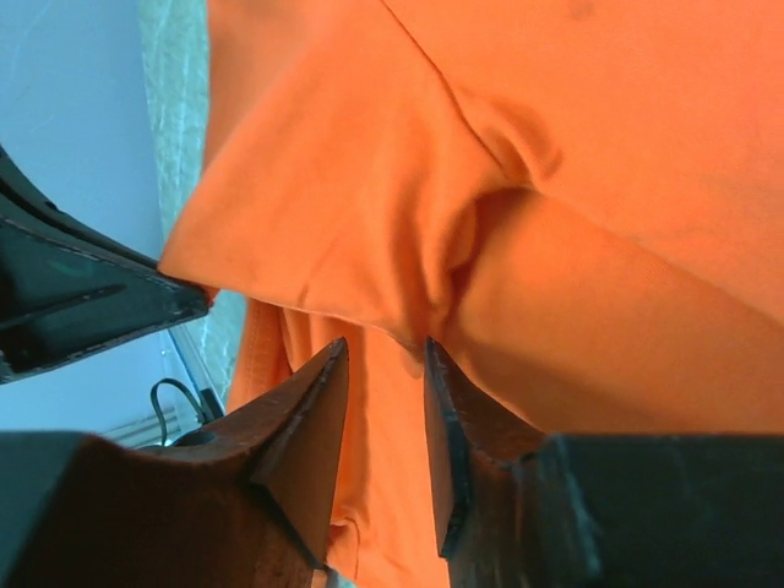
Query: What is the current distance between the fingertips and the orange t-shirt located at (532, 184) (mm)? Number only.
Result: 67
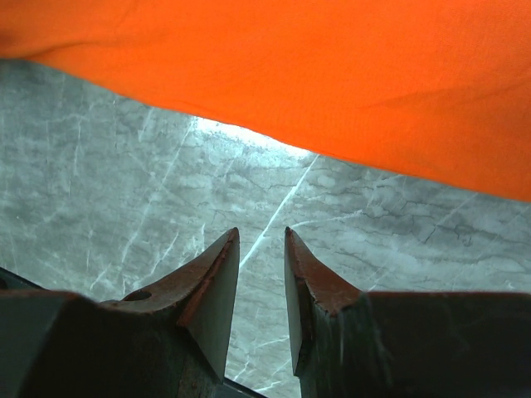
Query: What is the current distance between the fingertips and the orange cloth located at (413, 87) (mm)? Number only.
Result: 101
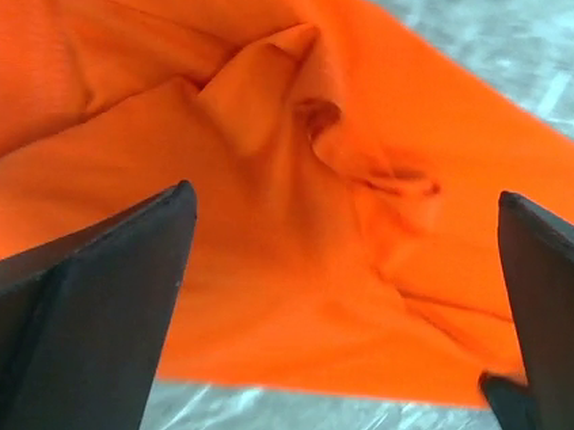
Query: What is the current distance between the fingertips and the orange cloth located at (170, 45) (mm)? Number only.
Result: 112
